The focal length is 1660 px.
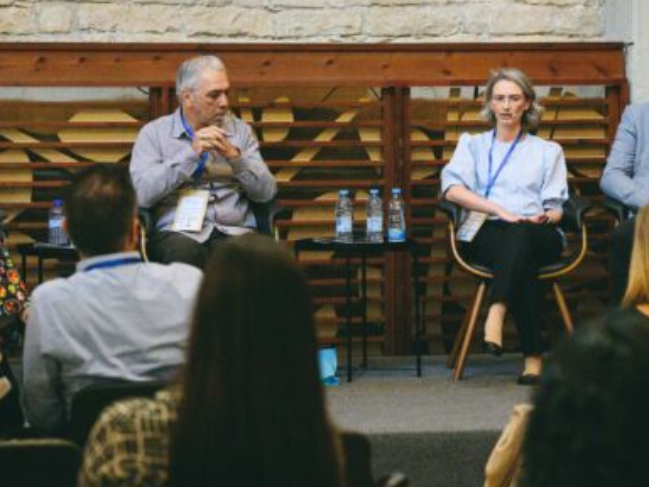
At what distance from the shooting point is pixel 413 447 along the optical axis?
554cm

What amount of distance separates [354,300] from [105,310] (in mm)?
4023

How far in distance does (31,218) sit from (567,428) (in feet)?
19.5

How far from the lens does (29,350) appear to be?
4120 mm

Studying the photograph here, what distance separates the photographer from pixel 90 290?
4017 mm

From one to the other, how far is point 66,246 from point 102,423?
14.3ft

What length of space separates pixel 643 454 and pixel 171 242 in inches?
184

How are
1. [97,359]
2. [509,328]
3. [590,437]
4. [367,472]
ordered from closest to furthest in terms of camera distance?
[590,437], [367,472], [97,359], [509,328]

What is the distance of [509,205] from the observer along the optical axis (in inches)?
275

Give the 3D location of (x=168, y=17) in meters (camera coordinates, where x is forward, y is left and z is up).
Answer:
(8.31, 0.78, 1.12)

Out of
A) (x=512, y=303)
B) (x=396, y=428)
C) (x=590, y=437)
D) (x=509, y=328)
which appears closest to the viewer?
(x=590, y=437)

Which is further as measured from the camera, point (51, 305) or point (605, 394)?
point (51, 305)

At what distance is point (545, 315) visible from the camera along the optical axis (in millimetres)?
7822

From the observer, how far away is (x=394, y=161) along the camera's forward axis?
7830mm

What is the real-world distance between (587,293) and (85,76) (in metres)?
2.64

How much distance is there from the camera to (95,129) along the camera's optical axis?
788 cm

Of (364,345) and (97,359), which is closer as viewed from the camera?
(97,359)

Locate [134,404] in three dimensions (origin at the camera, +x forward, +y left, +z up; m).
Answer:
(2.83, 0.32, -0.27)

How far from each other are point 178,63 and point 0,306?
1.88 metres

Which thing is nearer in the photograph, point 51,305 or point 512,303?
point 51,305

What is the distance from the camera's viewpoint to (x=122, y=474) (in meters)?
2.82

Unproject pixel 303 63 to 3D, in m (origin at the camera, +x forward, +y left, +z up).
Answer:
(7.91, 0.10, 0.86)

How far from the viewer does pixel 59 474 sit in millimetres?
3319
